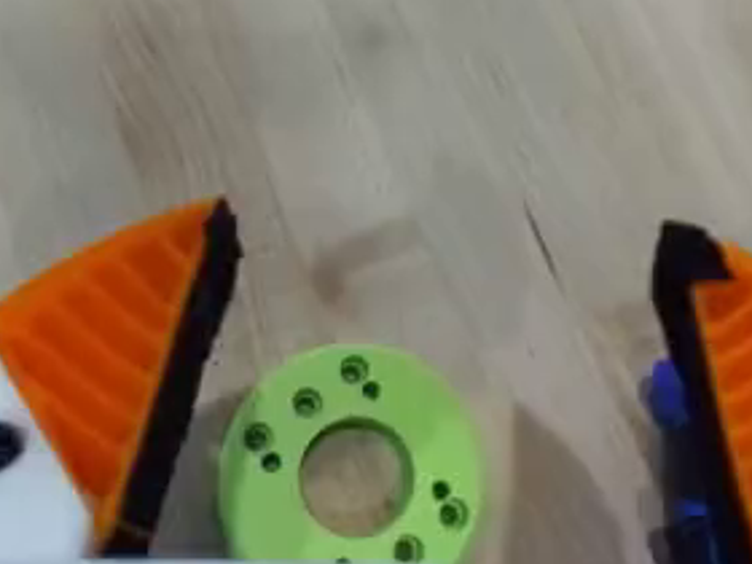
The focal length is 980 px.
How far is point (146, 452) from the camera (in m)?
0.16
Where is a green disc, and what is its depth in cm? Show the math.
Position in the image: (350, 482)
Edge pixels: (223, 447), (478, 460)
Size in the image = sqrt((478 - 223)^2 + (460 - 447)^2) = 255 px
Physical size ≈ 8.4 cm
Distance from the camera = focal length * physical size / size in the image = 980 * 8.4 / 255 = 32.3 cm
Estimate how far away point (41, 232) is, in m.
0.34
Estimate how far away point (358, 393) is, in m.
0.33
